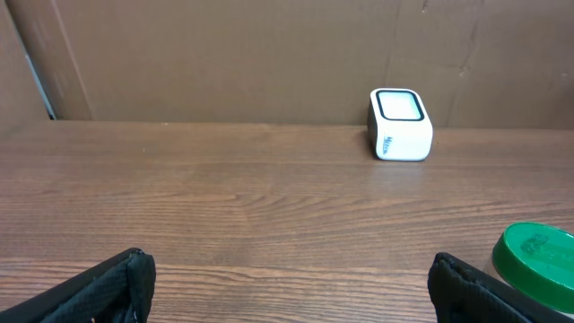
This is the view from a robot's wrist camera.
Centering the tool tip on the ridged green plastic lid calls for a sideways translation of 18.2 cm to the right.
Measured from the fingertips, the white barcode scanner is 42.8 cm away.
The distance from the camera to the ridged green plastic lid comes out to 21.3 cm.
